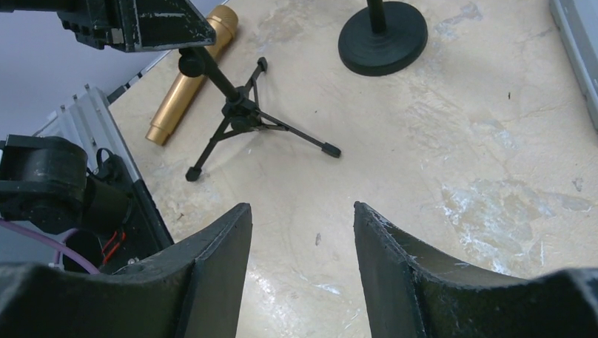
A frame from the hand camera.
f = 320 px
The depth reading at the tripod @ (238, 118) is 36.3 cm.
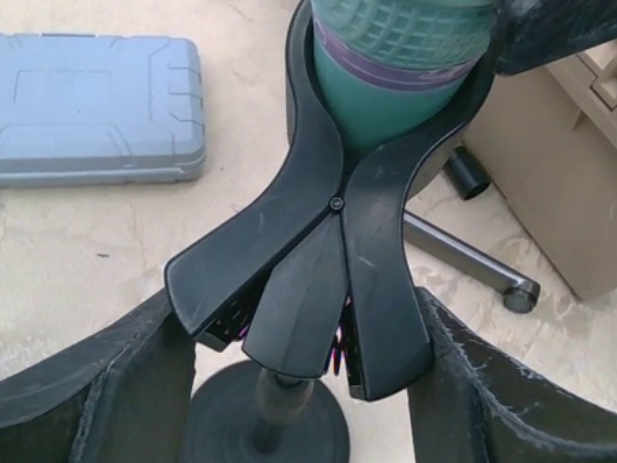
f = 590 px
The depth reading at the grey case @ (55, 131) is 41.0 cm.
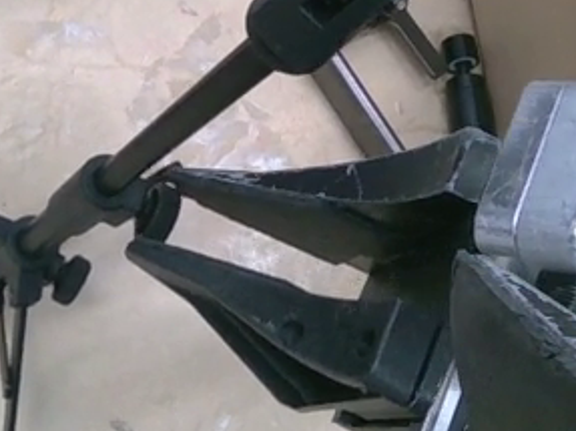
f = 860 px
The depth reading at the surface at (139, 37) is 48.4 cm.
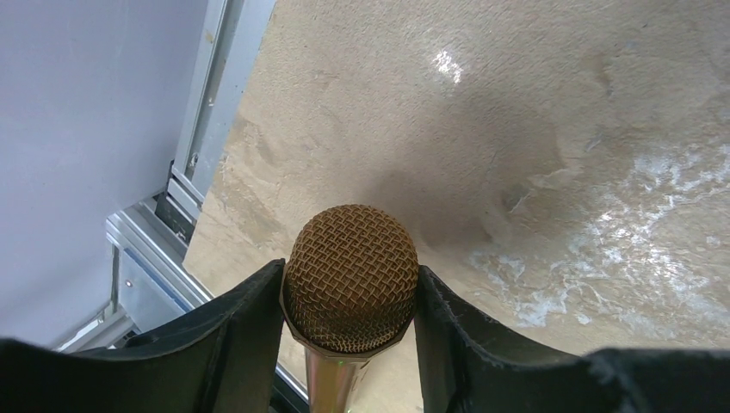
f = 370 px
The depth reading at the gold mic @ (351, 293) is 12.1 cm.
